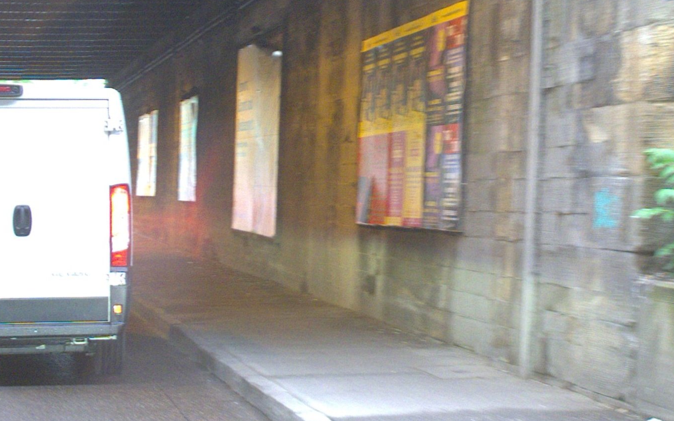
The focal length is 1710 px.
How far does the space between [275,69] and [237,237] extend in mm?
4203

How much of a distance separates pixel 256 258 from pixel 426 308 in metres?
9.36

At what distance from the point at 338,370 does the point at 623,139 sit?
135 inches

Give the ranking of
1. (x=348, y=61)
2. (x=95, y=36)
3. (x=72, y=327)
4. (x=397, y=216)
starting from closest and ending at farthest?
(x=72, y=327) → (x=397, y=216) → (x=348, y=61) → (x=95, y=36)

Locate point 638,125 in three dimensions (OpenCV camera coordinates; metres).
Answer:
(1.79, -0.50, 10.15)

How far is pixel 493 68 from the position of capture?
1302cm

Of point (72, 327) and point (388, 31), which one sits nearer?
point (72, 327)

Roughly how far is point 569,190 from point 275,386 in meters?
2.51

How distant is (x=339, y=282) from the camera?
60.2ft

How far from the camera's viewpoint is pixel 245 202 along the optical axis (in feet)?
82.8

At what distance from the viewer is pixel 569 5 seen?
1136 cm

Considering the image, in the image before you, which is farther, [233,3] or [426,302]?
[233,3]

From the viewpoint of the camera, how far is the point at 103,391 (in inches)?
488

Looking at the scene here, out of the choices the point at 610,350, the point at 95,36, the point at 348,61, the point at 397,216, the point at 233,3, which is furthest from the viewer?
the point at 95,36

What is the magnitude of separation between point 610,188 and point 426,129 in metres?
4.36

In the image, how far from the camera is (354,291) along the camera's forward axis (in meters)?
17.5

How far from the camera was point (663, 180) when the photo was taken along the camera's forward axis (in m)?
9.85

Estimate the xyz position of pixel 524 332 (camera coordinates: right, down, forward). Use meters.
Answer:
(1.32, 0.85, 12.06)

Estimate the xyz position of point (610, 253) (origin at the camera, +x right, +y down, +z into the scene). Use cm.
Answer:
(167, 26, 1048)

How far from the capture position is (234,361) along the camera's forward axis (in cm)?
1358

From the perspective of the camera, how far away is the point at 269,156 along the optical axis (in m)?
22.9

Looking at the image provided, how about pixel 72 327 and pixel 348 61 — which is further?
pixel 348 61

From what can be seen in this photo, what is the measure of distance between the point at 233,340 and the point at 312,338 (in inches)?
27.8
